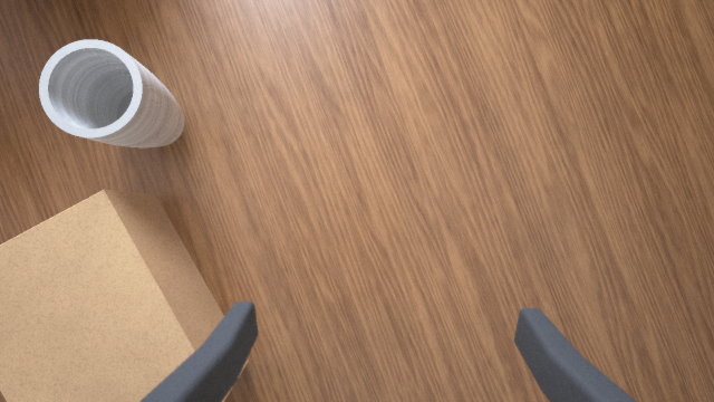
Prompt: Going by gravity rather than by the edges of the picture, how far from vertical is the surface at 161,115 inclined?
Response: 4°.

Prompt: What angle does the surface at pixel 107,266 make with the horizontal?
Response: 0°.

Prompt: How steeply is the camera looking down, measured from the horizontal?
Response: 87°.

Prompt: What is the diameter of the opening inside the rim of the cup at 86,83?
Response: 0.043 m.

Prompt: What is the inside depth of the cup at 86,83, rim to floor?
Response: 0.063 m.

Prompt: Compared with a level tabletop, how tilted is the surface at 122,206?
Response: 90°.

